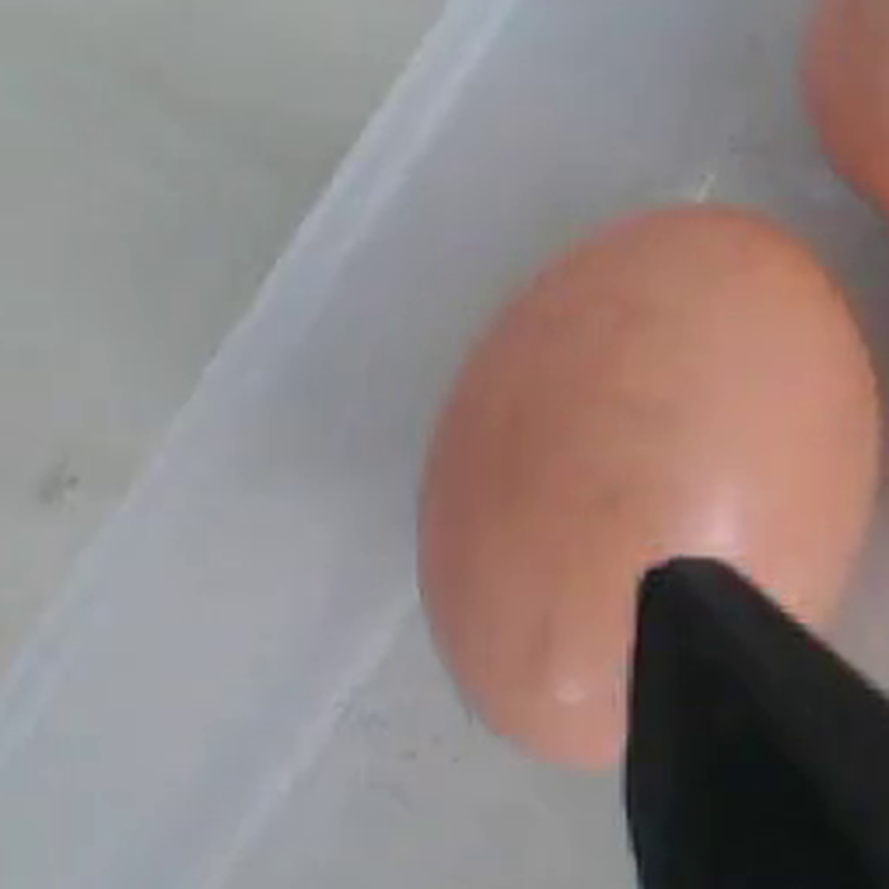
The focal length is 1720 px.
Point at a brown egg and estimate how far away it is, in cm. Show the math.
Location: (659, 477)
Endpoints: (432, 616), (855, 323)
Span in the image = √((855 - 432)² + (616 - 323)²) = 515 px
Physical span ≈ 5.0 cm
Distance from the camera = focal length × physical span / span in the image = 1720 × 5.0 / 515 = 16.7 cm
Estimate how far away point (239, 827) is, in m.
0.218
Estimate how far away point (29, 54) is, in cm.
27.3
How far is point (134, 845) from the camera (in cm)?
22.5
